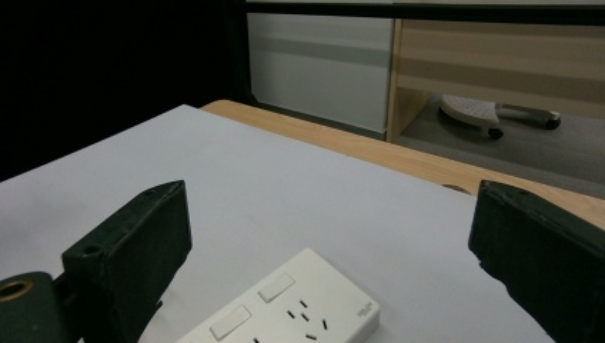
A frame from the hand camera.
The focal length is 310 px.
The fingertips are 0.175m off the table.
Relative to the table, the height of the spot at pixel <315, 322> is 0.024m.
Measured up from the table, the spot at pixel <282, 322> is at 0.024m.
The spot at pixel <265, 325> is 0.023m above the table.
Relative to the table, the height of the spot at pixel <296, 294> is 0.023m.
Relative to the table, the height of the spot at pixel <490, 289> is 0.000m.
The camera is 0.244m above the table.
